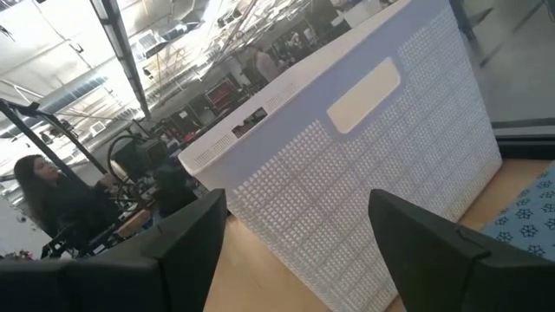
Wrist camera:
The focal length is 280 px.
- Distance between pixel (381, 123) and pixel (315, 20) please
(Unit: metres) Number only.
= 3.93
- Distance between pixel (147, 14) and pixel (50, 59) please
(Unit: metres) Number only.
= 1.39
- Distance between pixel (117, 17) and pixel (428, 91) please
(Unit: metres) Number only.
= 3.31
